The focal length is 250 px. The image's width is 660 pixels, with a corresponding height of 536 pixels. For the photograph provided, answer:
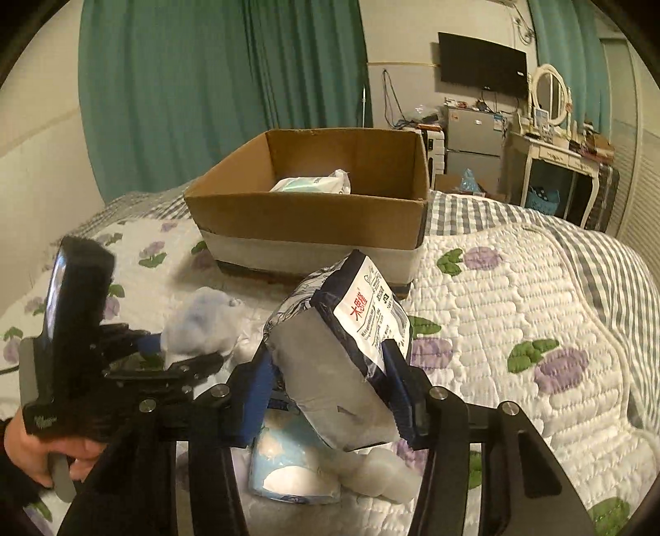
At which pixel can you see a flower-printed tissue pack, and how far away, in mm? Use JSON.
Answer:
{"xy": [342, 351], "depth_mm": 96}

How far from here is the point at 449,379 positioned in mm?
162

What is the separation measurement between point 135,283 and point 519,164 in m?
2.10

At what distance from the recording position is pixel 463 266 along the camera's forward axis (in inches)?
9.30

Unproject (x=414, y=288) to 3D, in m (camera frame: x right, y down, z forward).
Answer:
(0.085, 0.012, 0.241)

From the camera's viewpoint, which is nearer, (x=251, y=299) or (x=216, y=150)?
(x=251, y=299)

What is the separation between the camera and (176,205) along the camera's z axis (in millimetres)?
438

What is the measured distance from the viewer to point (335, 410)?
0.337ft

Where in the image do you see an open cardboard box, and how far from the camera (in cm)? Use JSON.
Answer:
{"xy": [305, 218], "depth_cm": 18.6}

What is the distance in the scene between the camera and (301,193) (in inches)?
6.87

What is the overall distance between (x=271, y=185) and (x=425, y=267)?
0.25 meters

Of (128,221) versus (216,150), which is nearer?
(128,221)

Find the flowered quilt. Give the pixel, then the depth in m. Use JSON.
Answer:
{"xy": [515, 297], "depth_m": 0.184}

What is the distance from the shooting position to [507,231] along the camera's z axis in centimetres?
25.0

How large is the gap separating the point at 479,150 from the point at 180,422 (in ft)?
5.96

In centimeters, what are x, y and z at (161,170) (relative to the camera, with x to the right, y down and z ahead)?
(-86.0, -53.8, 101.4)

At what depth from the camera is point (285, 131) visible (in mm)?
307

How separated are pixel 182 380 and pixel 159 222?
379 mm

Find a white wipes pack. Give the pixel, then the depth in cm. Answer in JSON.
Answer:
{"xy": [313, 183], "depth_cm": 28.4}

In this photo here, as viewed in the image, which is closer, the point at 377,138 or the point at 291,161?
the point at 377,138

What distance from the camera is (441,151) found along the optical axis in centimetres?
135.1

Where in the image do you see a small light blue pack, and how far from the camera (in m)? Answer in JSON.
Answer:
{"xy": [288, 466], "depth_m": 0.113}
